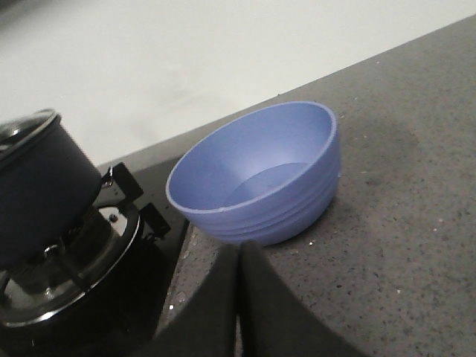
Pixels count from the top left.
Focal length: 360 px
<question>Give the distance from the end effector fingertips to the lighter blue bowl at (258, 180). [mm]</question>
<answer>247 mm.</answer>
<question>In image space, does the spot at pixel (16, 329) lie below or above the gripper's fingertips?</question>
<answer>Below.</answer>
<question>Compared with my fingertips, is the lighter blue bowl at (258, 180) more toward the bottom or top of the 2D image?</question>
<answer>Top.</answer>
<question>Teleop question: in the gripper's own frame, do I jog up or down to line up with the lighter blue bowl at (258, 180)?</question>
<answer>Down.</answer>
